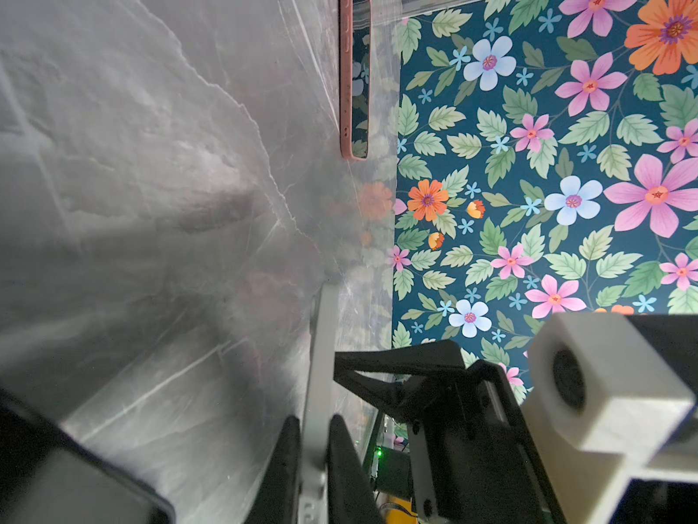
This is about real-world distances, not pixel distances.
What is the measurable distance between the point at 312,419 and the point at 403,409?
0.380ft

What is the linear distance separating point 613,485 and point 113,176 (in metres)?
0.18

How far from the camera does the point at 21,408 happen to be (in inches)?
2.32

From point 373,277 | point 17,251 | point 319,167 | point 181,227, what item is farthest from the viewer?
point 373,277

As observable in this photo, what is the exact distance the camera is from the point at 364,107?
1.006ft

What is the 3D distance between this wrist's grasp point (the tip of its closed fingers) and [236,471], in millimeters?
84

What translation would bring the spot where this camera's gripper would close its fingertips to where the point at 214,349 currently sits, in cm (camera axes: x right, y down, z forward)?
(-4.8, -1.6, 3.1)

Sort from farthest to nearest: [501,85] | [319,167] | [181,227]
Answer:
[501,85]
[319,167]
[181,227]

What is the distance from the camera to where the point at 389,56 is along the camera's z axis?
0.47 meters

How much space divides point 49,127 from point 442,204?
0.69m

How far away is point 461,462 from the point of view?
14.4 centimetres

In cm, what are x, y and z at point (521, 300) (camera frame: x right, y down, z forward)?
(37.4, 7.9, 68.6)

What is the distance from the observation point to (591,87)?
578mm

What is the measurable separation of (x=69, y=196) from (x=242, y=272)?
78 millimetres

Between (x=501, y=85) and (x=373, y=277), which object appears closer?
(x=373, y=277)

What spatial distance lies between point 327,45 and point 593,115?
58.3 centimetres

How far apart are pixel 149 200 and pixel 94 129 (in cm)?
2.3

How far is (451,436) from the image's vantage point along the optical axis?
0.16 m

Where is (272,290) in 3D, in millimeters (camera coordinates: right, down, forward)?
(-46, 16, 168)

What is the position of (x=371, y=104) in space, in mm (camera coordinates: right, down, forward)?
(26, -189, 382)

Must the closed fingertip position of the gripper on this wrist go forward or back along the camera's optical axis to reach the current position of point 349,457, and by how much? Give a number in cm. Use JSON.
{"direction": "back", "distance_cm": 2.0}

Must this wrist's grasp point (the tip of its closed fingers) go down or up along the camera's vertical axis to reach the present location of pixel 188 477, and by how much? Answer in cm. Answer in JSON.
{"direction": "down", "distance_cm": 3.1}

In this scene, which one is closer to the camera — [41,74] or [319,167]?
[41,74]

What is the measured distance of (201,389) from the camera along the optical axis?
11.6 cm

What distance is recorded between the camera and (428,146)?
67.2cm

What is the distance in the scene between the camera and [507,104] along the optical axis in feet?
2.02

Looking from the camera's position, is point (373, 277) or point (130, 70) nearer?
point (130, 70)
